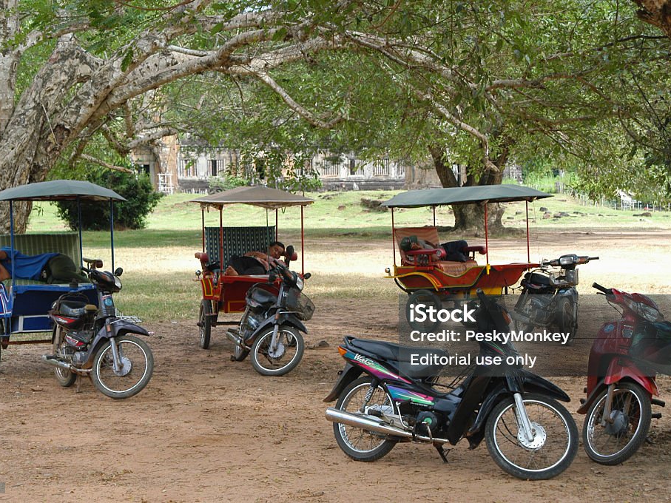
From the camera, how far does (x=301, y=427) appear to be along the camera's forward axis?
279 inches

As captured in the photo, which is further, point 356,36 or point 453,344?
point 356,36

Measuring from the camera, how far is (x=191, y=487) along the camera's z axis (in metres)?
5.47

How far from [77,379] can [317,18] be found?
4.29 meters

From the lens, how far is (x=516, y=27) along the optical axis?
11.2 m

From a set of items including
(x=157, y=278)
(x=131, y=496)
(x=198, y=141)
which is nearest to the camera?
(x=131, y=496)

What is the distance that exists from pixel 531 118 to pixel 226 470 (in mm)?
8113

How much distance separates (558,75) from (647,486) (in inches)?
259

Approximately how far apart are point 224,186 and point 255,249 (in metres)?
42.9

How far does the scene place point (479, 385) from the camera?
5.55 m

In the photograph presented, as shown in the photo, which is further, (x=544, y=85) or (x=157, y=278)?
(x=157, y=278)

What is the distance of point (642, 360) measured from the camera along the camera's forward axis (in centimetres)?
577

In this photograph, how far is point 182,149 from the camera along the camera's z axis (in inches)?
971

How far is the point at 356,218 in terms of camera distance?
47.0 m

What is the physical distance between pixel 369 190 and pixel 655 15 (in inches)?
2169

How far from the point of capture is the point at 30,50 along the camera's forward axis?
1892 cm

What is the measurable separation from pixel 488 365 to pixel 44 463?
3075mm

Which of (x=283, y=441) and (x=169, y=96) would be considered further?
(x=169, y=96)

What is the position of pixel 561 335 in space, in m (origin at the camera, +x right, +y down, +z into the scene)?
(1.81, 0.67, 7.12)

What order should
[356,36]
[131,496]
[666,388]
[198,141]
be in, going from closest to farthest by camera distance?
[131,496], [666,388], [356,36], [198,141]

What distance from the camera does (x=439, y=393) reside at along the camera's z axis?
5.83 m

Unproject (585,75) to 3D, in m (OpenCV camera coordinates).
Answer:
(3.00, -2.12, 10.68)

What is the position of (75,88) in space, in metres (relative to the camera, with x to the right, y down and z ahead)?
(-5.12, -3.21, 17.38)
